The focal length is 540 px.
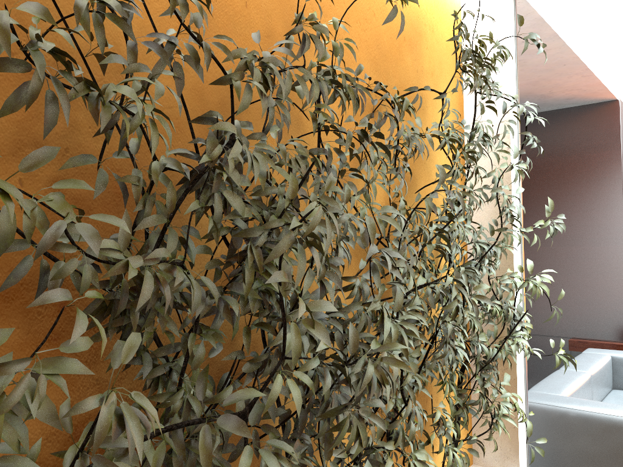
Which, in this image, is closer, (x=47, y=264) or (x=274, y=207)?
(x=47, y=264)

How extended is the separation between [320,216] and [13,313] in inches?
26.7

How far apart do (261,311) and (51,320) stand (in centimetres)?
47

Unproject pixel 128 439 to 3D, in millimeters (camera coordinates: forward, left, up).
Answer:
(761, 258, -291)

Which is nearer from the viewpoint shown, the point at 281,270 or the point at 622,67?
the point at 281,270

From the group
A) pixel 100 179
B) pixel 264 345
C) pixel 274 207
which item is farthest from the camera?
pixel 264 345

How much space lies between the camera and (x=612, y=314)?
5345 mm

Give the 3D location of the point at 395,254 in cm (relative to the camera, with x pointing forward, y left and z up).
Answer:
(141, -22, -6)

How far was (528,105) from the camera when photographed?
254 cm

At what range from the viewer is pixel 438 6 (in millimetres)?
2777

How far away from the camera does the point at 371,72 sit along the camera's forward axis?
225 cm

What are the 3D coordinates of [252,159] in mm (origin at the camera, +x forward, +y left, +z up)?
(1252, 138, 173)

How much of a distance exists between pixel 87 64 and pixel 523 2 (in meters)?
2.80

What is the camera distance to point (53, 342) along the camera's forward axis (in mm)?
1189

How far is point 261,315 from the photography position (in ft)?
4.32

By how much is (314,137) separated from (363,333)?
0.75m

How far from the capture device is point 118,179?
111cm

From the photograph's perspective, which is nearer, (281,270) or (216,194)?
(281,270)

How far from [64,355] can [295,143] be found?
2.39 ft

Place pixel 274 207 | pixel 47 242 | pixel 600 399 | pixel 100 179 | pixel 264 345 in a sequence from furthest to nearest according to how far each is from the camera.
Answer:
pixel 600 399 > pixel 264 345 > pixel 274 207 > pixel 100 179 > pixel 47 242

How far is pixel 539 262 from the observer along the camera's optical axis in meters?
5.78

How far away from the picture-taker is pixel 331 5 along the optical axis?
2043mm

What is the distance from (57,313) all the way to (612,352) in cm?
459
